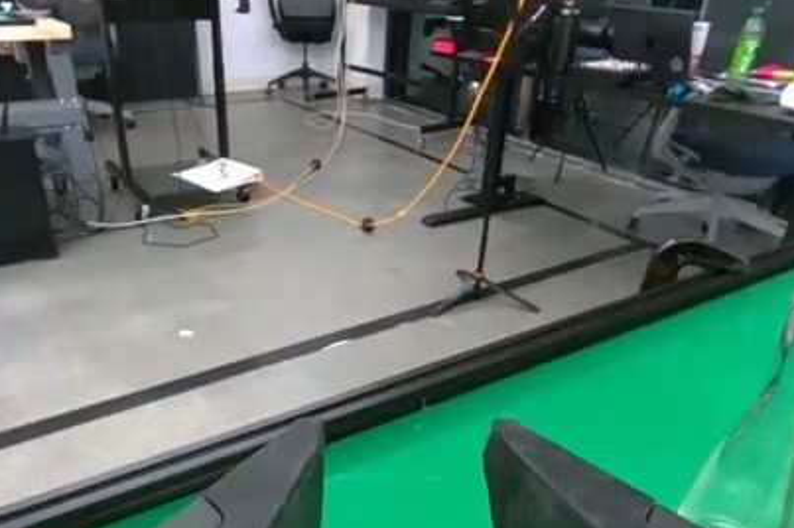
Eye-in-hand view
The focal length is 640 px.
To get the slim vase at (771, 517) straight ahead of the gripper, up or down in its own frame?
down
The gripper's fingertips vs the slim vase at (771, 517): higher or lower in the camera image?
higher
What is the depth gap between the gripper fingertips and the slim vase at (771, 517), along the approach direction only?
15.0 centimetres
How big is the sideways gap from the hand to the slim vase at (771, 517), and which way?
18.8 centimetres to the right
